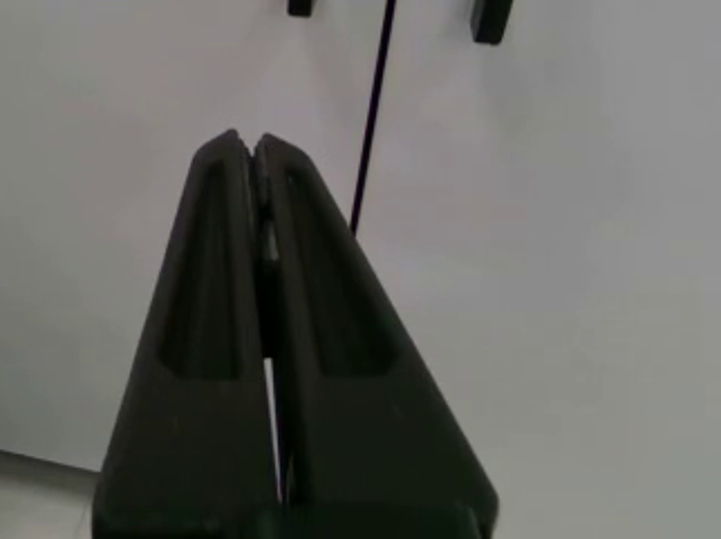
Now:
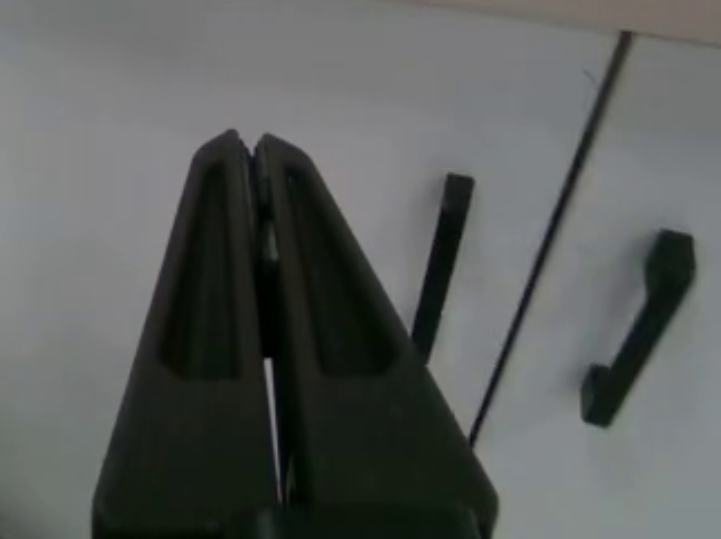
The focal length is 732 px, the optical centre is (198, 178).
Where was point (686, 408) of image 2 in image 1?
[578, 29]
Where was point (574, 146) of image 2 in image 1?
out of view
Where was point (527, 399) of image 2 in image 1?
[419, 63]
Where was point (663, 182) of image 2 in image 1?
out of view
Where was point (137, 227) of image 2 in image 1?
out of view
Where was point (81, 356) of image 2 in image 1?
out of view
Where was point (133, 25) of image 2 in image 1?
out of view
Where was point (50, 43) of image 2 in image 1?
out of view
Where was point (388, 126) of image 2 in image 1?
out of view
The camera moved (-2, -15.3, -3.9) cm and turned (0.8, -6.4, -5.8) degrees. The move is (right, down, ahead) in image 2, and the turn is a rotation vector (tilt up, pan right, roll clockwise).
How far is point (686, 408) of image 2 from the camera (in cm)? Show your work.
In image 1: (578, 29)
Lens distortion: small
Without the rotation = (578, 29) rotated by (-0.8, 6.4, 5.8) degrees = (701, 76)
Shift in y = 76 - 408 = -332 px
Pixels from centre = 76 - 178 = -102 px
Depth = (focal length · move down - pixels from centre · move ahead) / shift = (732 · (-15.3) - (-102) · (-3.9)) / (-332) = (-11199.6 - 397.8) / (-332) = -11597.4 / (-332) = 34.9 cm
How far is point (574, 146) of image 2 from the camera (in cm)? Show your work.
In image 1: out of view, so can't triangulate
Depth ≈ 28.9 cm
